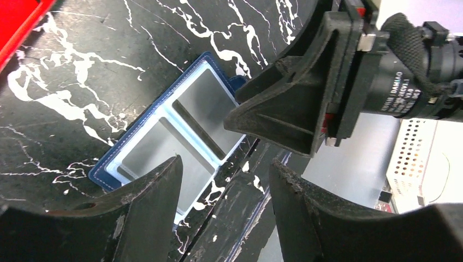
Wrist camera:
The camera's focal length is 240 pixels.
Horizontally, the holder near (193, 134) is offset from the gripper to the left.
